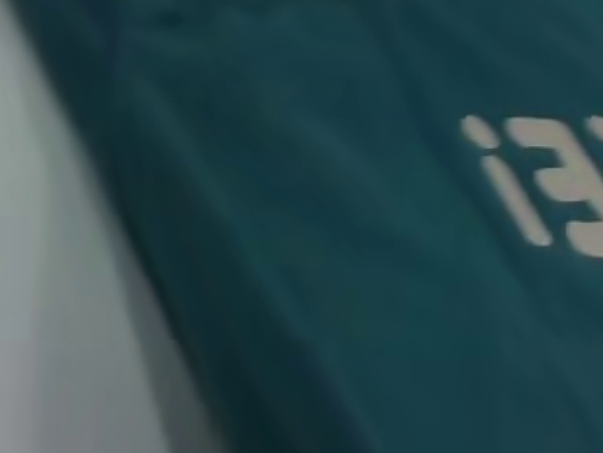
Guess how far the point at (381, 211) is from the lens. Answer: 31.2 cm
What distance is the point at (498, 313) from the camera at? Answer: 31.3 cm
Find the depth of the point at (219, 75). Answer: 30.9 cm
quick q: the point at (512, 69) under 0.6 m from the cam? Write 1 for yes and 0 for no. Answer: 1
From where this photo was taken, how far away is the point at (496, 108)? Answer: 38.0 cm
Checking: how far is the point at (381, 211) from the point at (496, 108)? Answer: 8.6 cm
